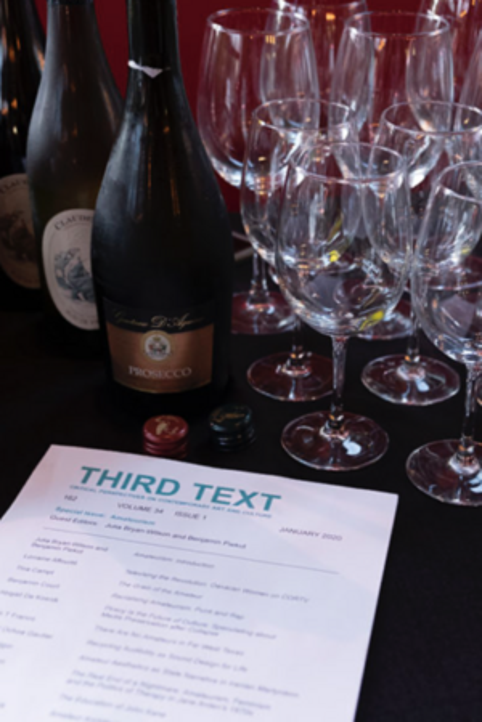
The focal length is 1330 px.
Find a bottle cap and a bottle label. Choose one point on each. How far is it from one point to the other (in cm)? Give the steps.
Bottle cap: pixel (232, 427), depth ≈ 82.3 cm
Bottle label: pixel (71, 267), depth ≈ 90.0 cm
Offset across the image ≈ 15.2 cm
Depth offset = 90.0 - 82.3 = 7.7 cm
Total distance = sqrt(offset across the image^2 + depth offset^2) = sqrt(15.2^2 + 7.7^2) = 17.0 cm
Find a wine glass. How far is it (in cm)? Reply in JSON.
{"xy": [386, 82], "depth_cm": 93.6}
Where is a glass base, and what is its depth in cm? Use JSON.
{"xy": [334, 445], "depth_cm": 83.5}
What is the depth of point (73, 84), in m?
0.89
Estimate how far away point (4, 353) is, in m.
0.95
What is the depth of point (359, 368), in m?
0.92
